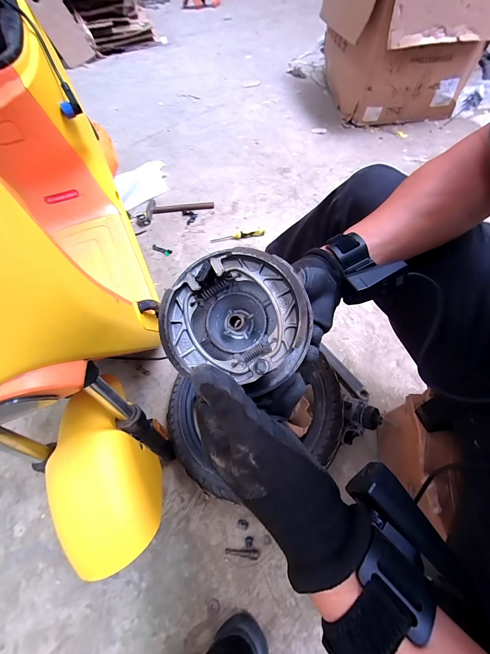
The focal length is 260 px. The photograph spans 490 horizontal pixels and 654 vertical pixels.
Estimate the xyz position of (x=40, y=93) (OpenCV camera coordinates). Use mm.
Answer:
(-417, -477, 522)

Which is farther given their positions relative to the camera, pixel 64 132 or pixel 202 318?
pixel 64 132

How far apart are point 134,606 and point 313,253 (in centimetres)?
68.7

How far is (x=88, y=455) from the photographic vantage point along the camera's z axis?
0.388 meters

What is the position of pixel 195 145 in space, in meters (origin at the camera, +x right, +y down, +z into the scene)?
(-0.266, -0.966, 1.361)

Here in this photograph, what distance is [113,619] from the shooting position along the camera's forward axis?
0.463m

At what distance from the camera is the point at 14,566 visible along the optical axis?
51.4 centimetres

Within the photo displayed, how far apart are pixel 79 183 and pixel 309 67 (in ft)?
6.720

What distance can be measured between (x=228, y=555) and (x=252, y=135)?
5.585 feet

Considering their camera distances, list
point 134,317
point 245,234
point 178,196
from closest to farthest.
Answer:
1. point 134,317
2. point 245,234
3. point 178,196

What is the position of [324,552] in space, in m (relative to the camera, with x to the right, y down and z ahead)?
(0.042, 0.119, 0.135)

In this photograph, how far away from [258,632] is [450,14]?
1996 millimetres

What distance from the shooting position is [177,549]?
1.670ft

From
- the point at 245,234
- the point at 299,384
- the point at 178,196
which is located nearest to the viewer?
the point at 299,384

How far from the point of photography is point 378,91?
1.185 m

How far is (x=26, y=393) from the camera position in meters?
0.233

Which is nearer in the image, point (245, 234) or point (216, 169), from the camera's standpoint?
point (245, 234)

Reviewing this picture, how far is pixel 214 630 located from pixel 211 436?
0.524 meters

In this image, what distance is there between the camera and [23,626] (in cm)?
46.9

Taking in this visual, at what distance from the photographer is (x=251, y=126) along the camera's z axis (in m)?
1.418

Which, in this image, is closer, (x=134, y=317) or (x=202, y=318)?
(x=202, y=318)

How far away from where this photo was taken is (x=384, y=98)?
1210mm

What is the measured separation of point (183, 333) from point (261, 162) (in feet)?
4.301
